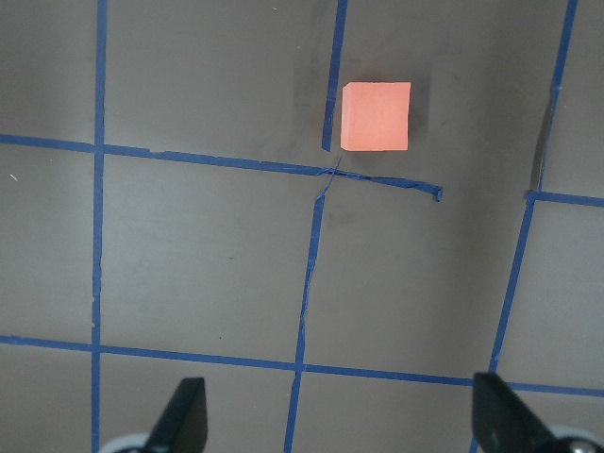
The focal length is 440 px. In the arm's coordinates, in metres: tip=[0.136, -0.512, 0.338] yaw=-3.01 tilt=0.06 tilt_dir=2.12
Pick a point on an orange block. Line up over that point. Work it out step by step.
Orange block: pixel (374, 106)
Where the gripper would land: (310, 232)
Error right in the picture ≈ 0.062 m
Error up in the picture ≈ 0.131 m
Picture right, in the arm's axes = (cos(yaw), sin(yaw)) = (cos(-3.01), sin(-3.01)) = (-0.991, -0.131)
Picture up, in the arm's axes = (-sin(yaw), cos(yaw)) = (0.131, -0.991)
Move = error right × picture right + error up × picture up = 0.062 × (-0.991, -0.131) + 0.131 × (0.131, -0.991) = (-0.044, -0.138) m
Goal = tip + move = (0.136, -0.512) + (-0.044, -0.138) = (0.092, -0.650) m
Length of the move = √((-0.044)² + (-0.138)²) = 0.145 m
Lined up to begin with (within 0.02 m)? 0.145 ≥ 0.02, so no
